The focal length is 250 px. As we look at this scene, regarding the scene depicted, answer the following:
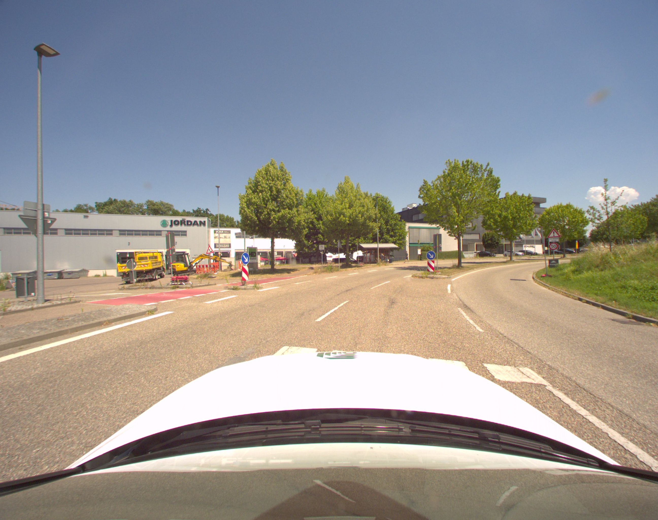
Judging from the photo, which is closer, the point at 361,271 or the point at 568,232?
the point at 361,271

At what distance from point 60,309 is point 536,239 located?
70.4 metres

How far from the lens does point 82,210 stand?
3074 inches

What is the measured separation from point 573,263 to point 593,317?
12558 millimetres

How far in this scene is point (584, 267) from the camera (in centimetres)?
1240

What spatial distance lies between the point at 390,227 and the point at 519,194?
53.0ft

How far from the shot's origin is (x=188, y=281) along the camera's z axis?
14637mm

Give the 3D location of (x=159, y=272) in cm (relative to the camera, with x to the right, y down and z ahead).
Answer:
(-1809, 140, 2554)

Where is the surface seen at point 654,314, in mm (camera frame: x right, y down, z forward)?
(7614, 1300, 5837)

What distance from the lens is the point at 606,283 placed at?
30.5 ft

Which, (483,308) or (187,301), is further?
(187,301)

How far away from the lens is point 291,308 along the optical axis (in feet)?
24.1

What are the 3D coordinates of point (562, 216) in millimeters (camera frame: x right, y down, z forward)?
(33182, -6016, 35669)

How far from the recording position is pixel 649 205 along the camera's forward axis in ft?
153

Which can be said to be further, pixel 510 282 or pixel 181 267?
pixel 181 267

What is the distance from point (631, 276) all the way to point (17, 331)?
17371 millimetres

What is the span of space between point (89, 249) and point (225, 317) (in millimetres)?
55180

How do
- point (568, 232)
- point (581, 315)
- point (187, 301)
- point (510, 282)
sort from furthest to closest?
point (568, 232), point (510, 282), point (187, 301), point (581, 315)

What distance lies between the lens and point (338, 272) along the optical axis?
20693 millimetres

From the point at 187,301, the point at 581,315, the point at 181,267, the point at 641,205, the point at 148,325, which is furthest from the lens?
the point at 641,205

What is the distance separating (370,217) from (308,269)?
8678 millimetres

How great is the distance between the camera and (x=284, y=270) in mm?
25508

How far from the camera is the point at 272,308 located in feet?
24.0
